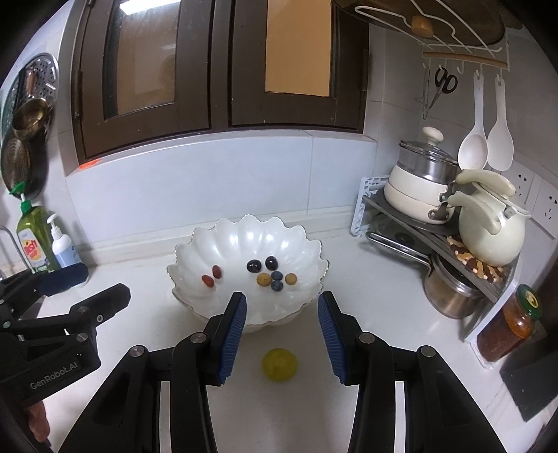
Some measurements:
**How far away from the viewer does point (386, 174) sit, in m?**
0.547 m.

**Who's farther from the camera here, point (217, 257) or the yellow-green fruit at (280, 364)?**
Point (217, 257) sits farther back.

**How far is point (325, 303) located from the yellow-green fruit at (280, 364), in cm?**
approx 18.9 cm

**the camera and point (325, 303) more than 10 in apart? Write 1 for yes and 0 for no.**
0

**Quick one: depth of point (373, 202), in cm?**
That's 44.8 cm.

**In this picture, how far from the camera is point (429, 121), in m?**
Estimated at 0.363 m.

